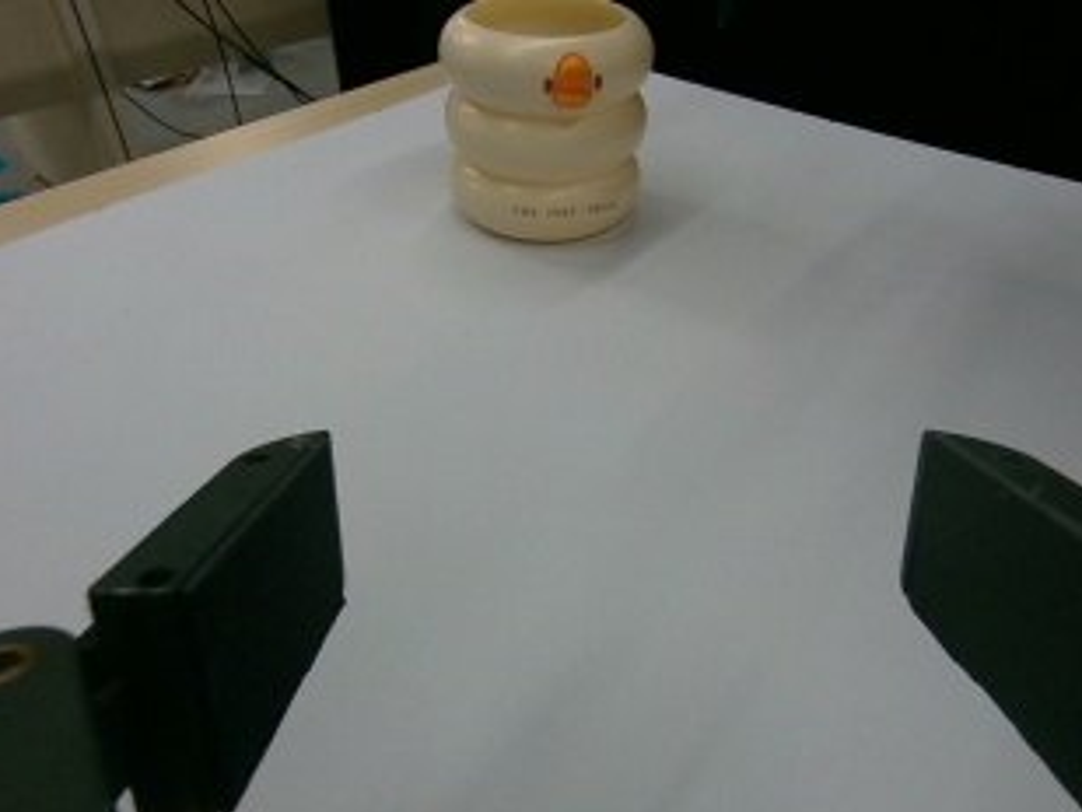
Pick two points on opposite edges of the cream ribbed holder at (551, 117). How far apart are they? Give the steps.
Physical size: about 9.8 cm
Edge pixels: (446, 122), (646, 122)
Apparent size = 646 - 446 = 200 px
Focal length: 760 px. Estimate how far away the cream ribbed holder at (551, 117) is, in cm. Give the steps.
Distance = focal length * physical size / apparent size = 760 * 9.8 / 200 = 37.2 cm
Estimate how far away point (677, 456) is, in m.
0.28
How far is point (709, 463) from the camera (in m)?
0.28
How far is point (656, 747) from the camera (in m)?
0.20
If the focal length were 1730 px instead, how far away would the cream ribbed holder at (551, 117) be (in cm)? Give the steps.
Distance = focal length * physical size / apparent size = 1730 * 9.8 / 200 = 84.8 cm
